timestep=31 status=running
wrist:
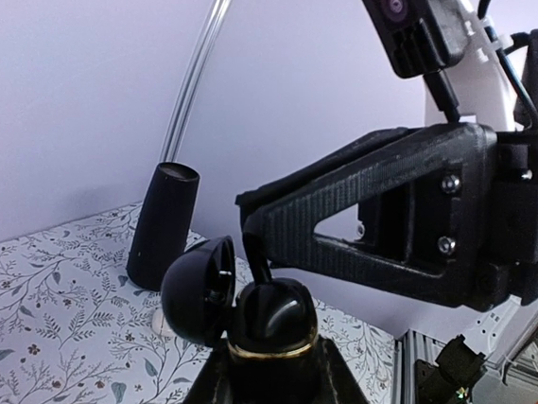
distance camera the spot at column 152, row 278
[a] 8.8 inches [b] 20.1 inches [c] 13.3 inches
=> [b] 20.1 inches
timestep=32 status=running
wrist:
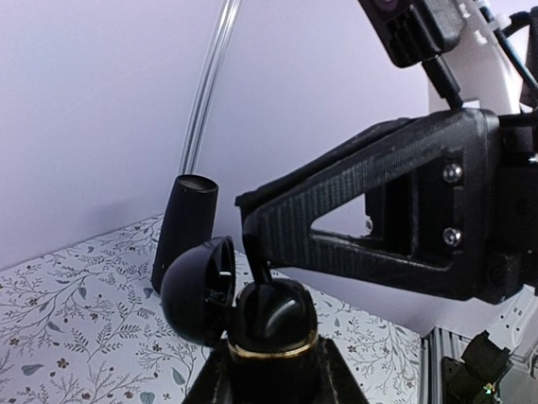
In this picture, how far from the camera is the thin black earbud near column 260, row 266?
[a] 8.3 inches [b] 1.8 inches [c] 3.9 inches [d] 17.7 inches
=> [c] 3.9 inches
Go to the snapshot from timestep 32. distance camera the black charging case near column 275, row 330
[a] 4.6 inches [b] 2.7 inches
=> [b] 2.7 inches
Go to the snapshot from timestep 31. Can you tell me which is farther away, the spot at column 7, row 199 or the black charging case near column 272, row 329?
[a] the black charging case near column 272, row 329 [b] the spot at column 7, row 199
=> [b] the spot at column 7, row 199
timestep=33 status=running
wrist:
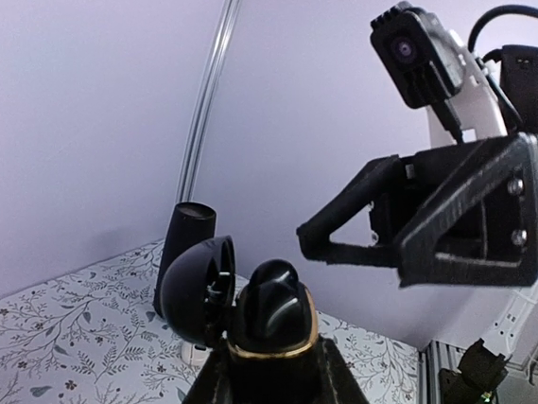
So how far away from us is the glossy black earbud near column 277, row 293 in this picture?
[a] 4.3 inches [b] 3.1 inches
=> [b] 3.1 inches
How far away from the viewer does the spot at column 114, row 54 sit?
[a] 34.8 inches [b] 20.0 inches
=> [b] 20.0 inches
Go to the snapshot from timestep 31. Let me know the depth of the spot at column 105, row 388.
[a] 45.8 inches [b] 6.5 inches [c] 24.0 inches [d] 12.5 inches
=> [d] 12.5 inches
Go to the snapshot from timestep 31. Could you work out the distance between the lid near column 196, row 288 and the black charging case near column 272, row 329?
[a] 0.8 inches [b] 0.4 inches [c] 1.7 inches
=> [a] 0.8 inches
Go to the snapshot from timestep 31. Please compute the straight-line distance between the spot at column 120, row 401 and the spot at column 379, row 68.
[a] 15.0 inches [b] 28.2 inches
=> [b] 28.2 inches
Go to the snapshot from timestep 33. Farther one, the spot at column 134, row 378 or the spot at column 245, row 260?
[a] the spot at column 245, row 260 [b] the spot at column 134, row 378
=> [a] the spot at column 245, row 260
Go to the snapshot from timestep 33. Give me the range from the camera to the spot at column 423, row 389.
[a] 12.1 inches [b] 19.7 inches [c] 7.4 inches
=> [b] 19.7 inches
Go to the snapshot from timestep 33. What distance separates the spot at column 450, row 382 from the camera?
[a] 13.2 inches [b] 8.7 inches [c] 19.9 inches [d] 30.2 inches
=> [c] 19.9 inches
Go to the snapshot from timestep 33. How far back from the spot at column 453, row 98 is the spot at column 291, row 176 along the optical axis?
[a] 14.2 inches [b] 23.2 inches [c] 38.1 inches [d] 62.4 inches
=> [b] 23.2 inches
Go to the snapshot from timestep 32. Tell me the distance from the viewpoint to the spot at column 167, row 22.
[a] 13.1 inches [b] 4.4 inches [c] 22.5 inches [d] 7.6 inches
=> [c] 22.5 inches
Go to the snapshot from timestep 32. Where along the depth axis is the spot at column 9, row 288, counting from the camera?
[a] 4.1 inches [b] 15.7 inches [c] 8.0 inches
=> [b] 15.7 inches
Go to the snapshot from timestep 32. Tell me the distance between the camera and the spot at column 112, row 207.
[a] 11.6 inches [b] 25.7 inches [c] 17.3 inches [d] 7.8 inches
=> [b] 25.7 inches
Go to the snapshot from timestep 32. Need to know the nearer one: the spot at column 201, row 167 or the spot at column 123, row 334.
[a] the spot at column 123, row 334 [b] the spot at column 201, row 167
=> [a] the spot at column 123, row 334
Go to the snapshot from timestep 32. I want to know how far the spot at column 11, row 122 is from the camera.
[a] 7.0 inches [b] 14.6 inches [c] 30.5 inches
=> [b] 14.6 inches
